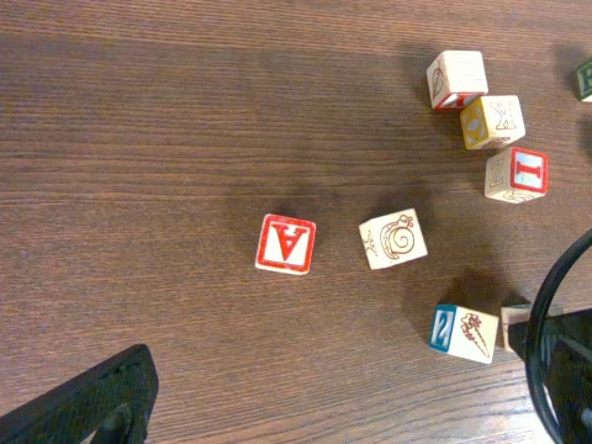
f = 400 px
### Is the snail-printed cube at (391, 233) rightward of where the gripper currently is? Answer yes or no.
yes

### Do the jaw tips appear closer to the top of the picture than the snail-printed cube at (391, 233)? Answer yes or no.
no

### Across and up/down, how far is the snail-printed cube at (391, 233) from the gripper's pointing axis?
0.9 in to the right, 1.6 in down

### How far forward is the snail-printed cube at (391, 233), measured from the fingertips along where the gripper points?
5.7 in

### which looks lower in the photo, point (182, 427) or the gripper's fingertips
point (182, 427)

